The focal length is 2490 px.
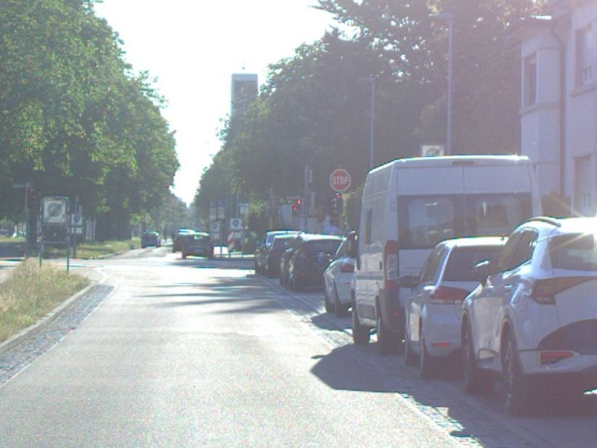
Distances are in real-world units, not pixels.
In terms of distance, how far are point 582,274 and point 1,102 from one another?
5187cm

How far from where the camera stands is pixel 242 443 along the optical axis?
17.5 meters

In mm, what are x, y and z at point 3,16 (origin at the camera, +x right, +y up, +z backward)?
(-8534, 5949, -71743)

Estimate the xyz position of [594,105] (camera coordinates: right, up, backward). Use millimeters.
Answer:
(7154, 2840, -60424)

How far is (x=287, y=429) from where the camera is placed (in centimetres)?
1878

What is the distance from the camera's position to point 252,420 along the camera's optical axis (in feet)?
63.6

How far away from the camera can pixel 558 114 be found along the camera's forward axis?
66.9 meters

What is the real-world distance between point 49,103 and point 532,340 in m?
55.4

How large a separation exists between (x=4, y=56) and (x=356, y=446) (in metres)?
54.9

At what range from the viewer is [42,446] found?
1724cm

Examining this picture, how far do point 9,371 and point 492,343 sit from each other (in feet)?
21.0

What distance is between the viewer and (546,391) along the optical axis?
20421 mm

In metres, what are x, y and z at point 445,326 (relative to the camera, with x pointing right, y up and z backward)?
(1.52, -1.06, -25.86)

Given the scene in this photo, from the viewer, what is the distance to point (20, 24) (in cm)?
7208

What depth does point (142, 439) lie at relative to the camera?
17851 mm

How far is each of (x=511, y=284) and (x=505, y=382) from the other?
3.92 feet

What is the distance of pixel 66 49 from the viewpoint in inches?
2891

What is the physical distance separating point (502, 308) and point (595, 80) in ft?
127
